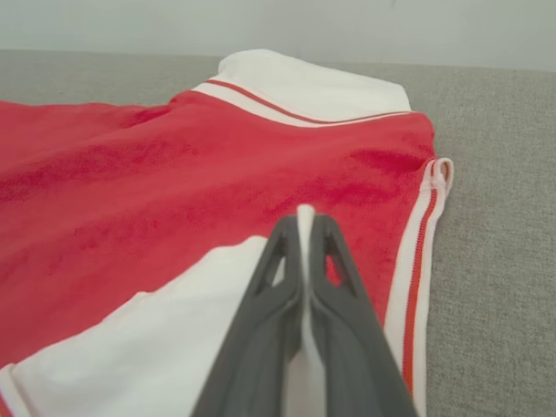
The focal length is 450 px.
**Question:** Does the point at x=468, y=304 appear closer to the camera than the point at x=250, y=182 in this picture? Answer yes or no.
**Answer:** Yes

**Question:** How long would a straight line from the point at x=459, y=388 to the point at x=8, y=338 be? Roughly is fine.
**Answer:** 17 centimeters

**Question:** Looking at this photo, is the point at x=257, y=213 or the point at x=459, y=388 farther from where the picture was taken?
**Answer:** The point at x=257, y=213

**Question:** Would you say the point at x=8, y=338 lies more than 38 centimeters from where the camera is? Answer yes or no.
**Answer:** No

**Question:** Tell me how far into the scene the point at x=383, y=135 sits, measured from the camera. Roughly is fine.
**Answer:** 21 centimeters

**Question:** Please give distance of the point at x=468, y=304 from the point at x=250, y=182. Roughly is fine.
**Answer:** 11 centimeters

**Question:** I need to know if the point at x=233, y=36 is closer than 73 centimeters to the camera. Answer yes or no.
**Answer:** Yes

